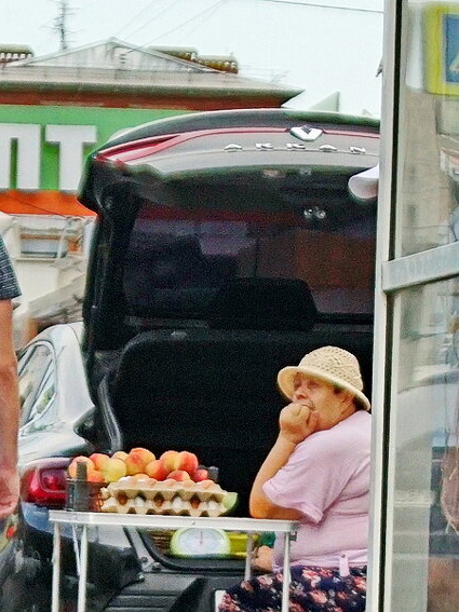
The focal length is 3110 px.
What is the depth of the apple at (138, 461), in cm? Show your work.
Edges: (124, 461), (154, 461)
Physical span: about 10.3 cm
Apparent span = 154 - 124 = 30 px
Depth = focal length * physical span / apparent span = 3110 * 10.3 / 30 = 1067.8 cm
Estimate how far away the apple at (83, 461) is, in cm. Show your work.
Edges: (67, 470), (95, 470)
Physical span: about 9.2 cm
Apparent span = 95 - 67 = 28 px
Depth = focal length * physical span / apparent span = 3110 * 9.2 / 28 = 1021.9 cm
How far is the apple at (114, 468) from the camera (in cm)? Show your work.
Edges: (113, 456), (113, 482)
Physical span: about 8.8 cm
Apparent span = 482 - 456 = 26 px
Depth = focal length * physical span / apparent span = 3110 * 8.8 / 26 = 1052.6 cm
